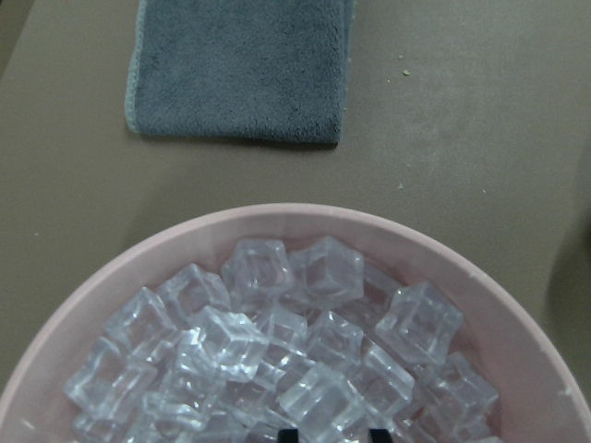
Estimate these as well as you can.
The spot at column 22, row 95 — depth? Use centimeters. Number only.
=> 25.9
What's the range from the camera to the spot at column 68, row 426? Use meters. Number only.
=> 0.169
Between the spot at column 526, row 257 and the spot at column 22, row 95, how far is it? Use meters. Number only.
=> 0.311
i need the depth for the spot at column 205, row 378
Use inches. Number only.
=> 6.7
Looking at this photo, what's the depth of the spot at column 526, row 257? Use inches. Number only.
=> 9.3
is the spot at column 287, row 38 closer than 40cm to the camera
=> Yep
